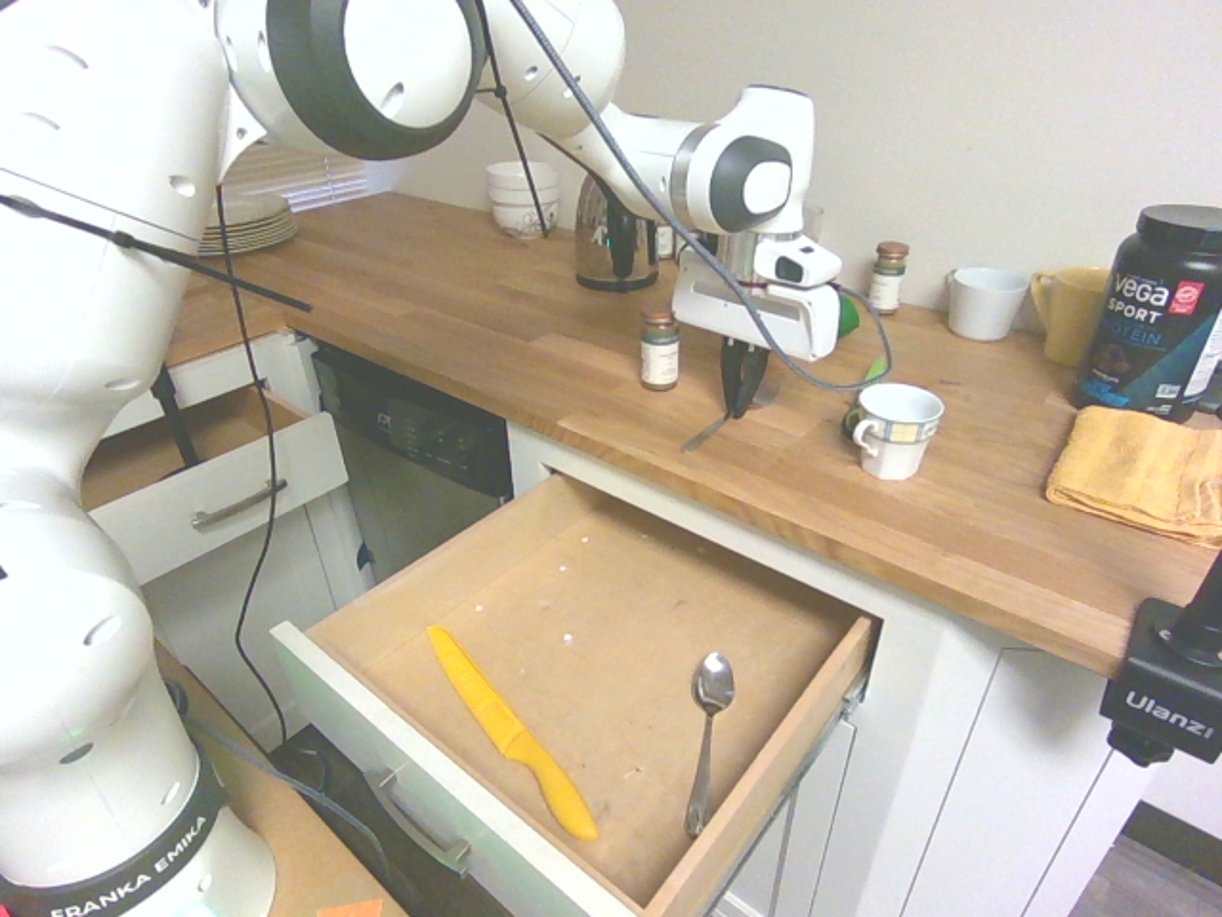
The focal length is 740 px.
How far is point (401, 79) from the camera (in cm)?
34.2
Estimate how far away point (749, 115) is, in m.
0.67
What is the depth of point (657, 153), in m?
0.68
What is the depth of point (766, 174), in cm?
66.3
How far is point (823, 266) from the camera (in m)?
0.74
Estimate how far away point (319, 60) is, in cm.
32.6
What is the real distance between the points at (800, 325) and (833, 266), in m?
0.07
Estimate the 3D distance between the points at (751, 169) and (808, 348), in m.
0.20
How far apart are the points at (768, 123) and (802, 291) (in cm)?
16.0
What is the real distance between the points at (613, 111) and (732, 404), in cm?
34.8
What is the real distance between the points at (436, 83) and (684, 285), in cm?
52.8
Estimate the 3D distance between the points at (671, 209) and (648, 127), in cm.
8.4
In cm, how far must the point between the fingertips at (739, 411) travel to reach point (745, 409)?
1.3
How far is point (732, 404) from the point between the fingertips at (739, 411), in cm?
1.7
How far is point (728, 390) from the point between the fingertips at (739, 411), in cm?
3.1
